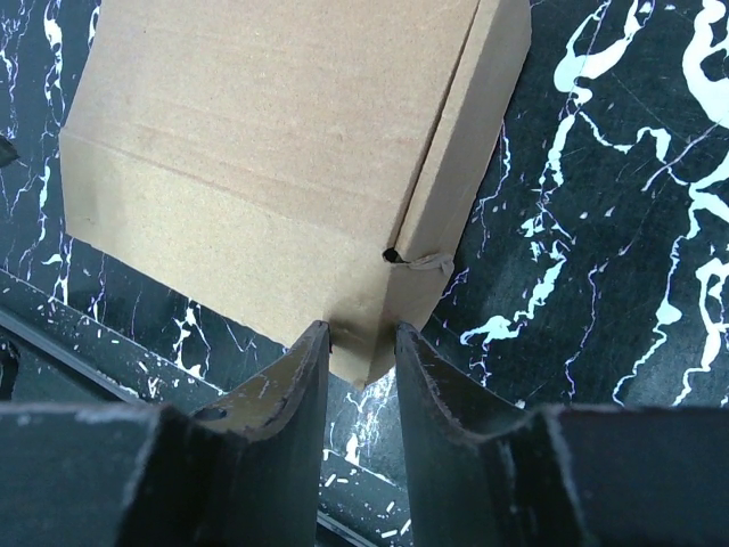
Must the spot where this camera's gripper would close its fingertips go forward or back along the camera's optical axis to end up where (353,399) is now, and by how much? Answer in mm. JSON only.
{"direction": "forward", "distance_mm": 50}

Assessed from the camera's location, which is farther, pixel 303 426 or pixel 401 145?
pixel 401 145

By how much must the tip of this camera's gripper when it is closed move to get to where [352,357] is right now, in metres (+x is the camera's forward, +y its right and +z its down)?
(0.001, -0.004, 0.007)

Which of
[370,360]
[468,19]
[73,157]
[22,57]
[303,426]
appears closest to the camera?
[303,426]

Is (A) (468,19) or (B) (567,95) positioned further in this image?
(B) (567,95)

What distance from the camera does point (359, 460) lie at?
0.198 meters

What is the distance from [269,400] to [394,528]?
0.157 m

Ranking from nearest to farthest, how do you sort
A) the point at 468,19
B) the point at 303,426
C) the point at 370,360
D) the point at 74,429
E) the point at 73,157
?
the point at 74,429
the point at 303,426
the point at 468,19
the point at 370,360
the point at 73,157

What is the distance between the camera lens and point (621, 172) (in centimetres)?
15.6

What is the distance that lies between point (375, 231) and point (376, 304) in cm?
2.3

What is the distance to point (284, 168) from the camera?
0.484ft

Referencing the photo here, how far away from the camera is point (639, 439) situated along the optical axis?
33 mm

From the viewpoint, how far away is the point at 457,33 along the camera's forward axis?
126 millimetres

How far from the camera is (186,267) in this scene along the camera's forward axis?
0.582ft

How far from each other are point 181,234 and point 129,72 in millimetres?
75

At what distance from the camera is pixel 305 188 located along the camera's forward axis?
14.3cm

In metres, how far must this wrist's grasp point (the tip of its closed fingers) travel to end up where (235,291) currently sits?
0.054

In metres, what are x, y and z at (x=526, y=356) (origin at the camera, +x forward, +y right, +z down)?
(0.168, 0.060, 0.029)

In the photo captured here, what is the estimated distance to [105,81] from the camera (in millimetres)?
192

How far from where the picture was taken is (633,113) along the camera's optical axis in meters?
0.155

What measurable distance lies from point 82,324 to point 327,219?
0.258 m

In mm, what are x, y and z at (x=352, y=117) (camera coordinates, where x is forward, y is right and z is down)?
(138, -5, -50)

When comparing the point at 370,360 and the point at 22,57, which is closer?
the point at 370,360

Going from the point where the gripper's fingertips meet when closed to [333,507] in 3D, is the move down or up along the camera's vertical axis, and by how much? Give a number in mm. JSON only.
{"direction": "down", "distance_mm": 95}

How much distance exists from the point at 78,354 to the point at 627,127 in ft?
1.160

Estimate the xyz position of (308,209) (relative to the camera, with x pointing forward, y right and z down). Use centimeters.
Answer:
(14.3, -1.9, -2.2)

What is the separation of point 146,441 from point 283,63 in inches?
5.76
